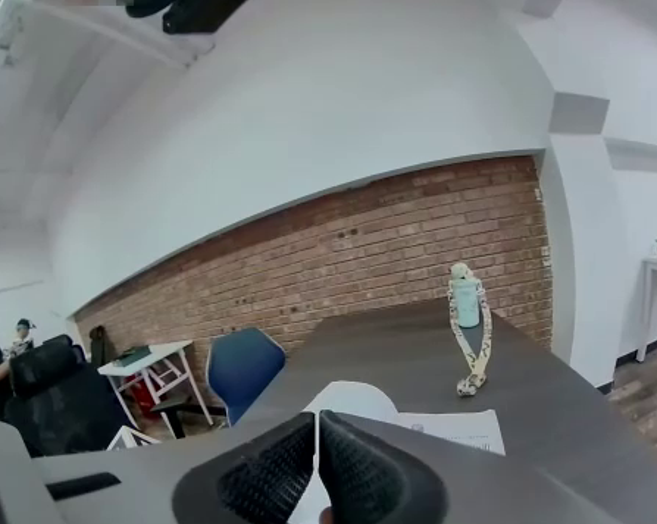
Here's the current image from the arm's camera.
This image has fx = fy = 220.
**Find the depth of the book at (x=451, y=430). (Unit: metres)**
0.29 m

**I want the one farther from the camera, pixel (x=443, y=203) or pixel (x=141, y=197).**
pixel (x=141, y=197)

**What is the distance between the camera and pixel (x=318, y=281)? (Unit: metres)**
1.34 m

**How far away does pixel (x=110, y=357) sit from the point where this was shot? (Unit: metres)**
2.09 m

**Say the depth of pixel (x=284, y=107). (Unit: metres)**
1.16 m

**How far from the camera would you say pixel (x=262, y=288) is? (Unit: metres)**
1.42 m

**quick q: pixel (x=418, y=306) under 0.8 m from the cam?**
no

